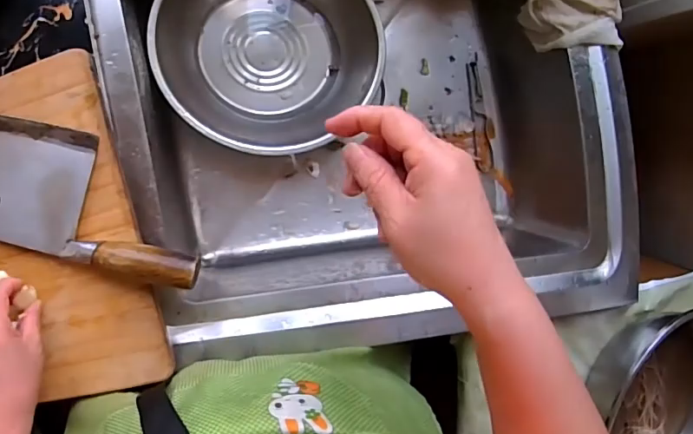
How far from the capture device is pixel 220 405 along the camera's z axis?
1.188ft

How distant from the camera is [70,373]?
428mm

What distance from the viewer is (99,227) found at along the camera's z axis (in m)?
0.43

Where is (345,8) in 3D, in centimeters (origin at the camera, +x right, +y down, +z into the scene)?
(1.6, -26.7, 65.8)

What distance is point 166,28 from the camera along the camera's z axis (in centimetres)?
64.7

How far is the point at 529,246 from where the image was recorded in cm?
69.4

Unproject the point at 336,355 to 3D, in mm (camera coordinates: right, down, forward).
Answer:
(-7, 120, 462)

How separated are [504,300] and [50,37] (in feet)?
1.41

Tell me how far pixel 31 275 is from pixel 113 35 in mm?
238

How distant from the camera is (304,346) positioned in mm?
500

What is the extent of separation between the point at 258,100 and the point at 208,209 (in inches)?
6.16

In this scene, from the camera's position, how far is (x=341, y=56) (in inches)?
27.20

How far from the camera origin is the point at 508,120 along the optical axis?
2.424 feet

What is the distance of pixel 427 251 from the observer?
0.894ft

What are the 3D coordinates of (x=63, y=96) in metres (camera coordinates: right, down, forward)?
(-0.235, -0.116, 0.414)
